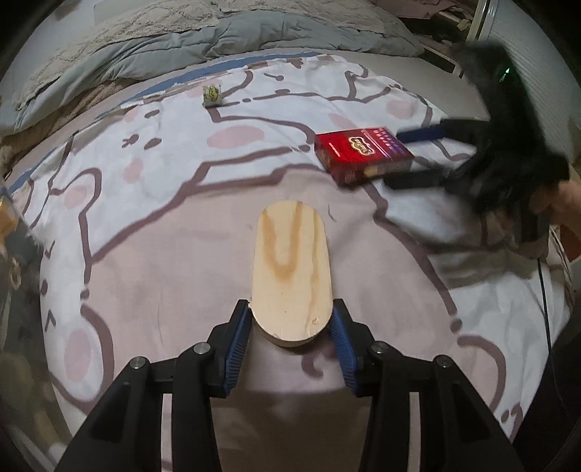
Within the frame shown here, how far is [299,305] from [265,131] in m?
0.200

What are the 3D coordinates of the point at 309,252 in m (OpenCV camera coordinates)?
(0.013, 0.002, 0.126)

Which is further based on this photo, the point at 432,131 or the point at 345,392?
the point at 432,131

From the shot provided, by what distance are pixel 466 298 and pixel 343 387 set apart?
0.420 feet

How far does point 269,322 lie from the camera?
103 mm

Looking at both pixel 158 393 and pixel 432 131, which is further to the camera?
pixel 432 131

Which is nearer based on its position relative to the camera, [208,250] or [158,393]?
[158,393]

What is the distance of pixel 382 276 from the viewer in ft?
0.484

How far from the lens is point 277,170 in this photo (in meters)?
0.194

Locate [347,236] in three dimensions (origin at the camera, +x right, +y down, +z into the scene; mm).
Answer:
(45, -9, 162)

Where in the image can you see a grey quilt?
(181,47)

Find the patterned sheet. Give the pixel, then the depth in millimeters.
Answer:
(163,254), 149 millimeters

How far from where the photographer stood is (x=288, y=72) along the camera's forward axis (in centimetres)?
30.8

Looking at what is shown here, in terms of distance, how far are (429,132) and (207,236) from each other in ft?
0.743

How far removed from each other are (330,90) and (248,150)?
8.53 inches

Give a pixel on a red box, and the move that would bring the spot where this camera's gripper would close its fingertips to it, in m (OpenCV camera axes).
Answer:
(362, 154), offset (0.065, -0.116, 0.041)

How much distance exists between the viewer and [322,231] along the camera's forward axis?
13.5cm

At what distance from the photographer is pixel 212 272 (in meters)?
0.145

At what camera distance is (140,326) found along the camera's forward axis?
0.122 meters

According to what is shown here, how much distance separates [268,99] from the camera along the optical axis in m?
0.266

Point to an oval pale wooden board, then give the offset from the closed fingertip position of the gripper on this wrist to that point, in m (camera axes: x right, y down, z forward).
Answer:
(290,261), offset (0.002, -0.028, -0.008)
